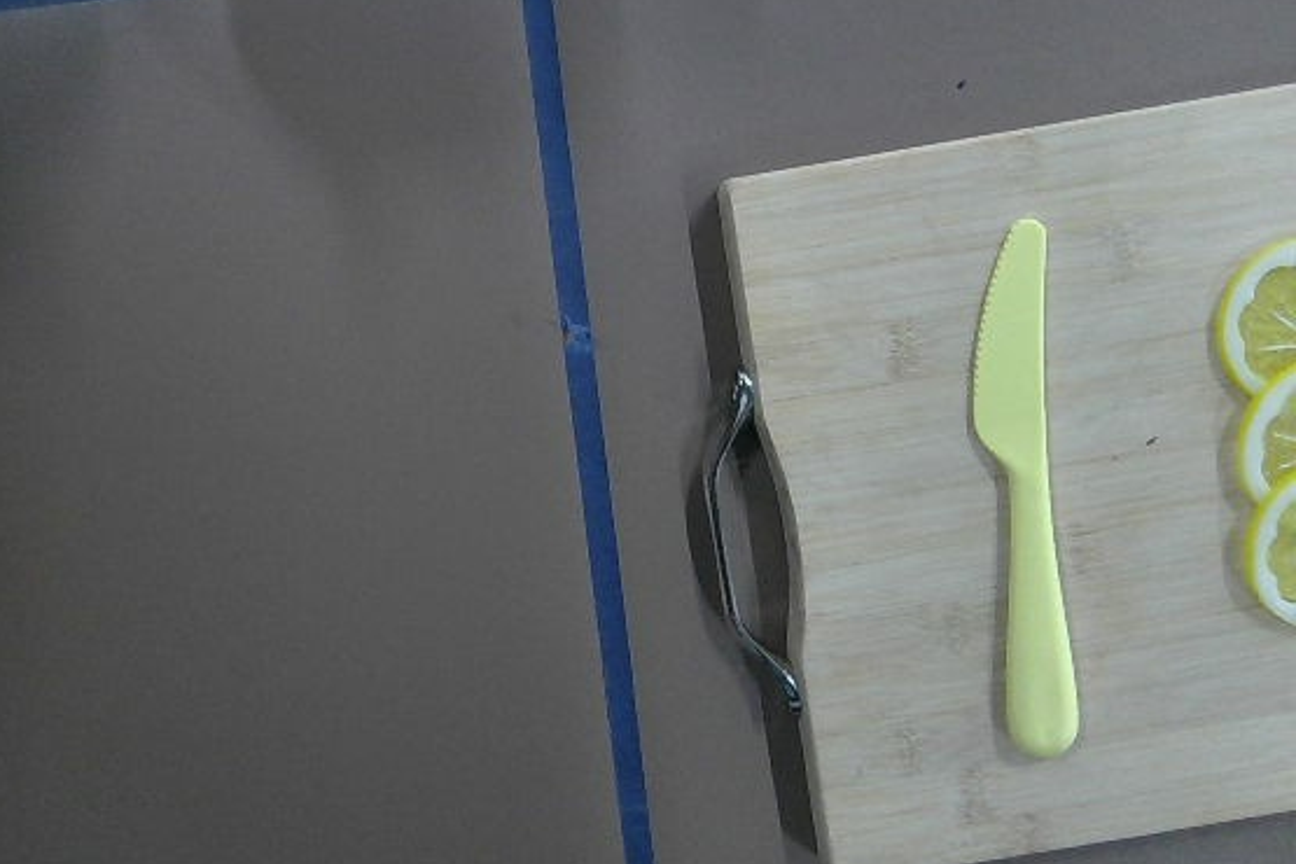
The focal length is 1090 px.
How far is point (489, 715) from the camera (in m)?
0.370
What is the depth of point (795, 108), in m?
0.362
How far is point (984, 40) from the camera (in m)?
0.361
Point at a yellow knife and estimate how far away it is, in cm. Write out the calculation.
Location: (1023, 486)
Endpoints: (1003, 245), (1038, 755)
Size in the image = √((1038 - 1003)² + (755 - 245)²) = 511 px
Actual size ≈ 16.9 cm
Depth = focal length × actual size / size in the image = 1090 × 16.9 / 511 = 36.0 cm
